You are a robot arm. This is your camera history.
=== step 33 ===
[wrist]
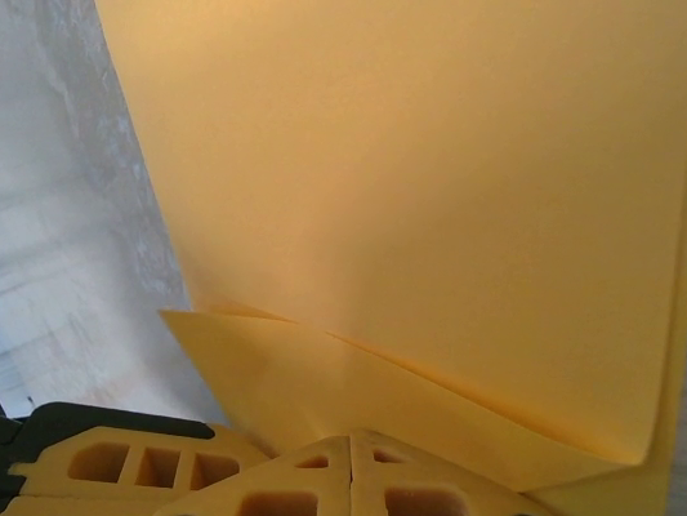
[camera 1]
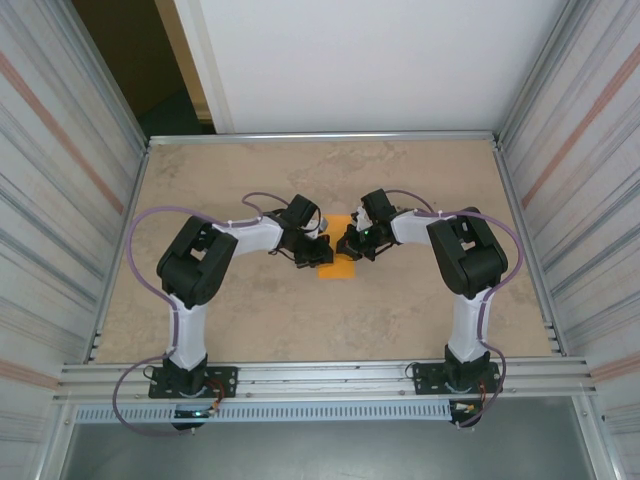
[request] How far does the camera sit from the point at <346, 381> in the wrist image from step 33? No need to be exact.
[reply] 0.09 m
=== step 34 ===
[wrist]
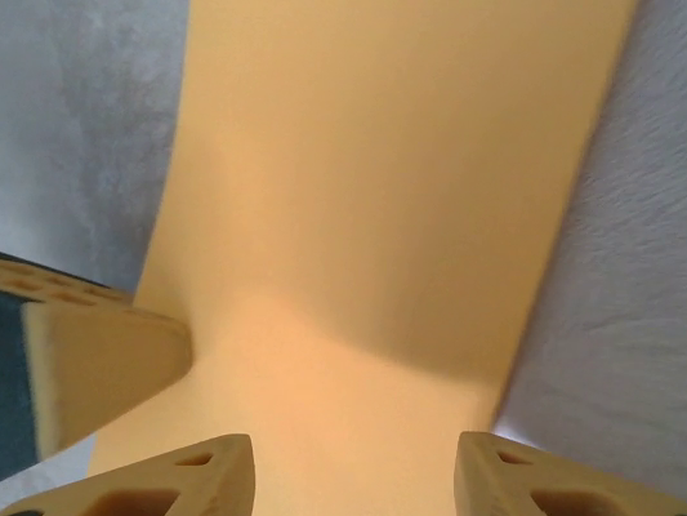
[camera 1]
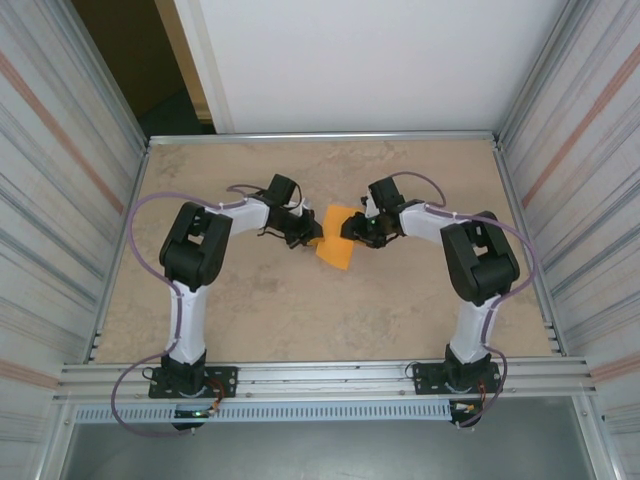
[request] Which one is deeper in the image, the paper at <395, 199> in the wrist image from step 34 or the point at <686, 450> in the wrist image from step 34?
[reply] the paper at <395, 199> in the wrist image from step 34
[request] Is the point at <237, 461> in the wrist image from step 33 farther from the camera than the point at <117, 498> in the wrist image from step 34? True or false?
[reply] true
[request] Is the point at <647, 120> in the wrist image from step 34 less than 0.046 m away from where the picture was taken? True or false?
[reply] false
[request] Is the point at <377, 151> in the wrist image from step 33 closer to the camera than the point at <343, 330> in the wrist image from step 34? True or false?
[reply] true
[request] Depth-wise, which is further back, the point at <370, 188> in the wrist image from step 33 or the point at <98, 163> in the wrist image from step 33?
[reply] the point at <98, 163> in the wrist image from step 33
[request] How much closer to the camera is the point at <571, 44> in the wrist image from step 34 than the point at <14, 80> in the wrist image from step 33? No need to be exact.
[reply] 0.08 m
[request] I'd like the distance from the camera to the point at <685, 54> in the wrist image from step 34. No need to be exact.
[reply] 0.07 m
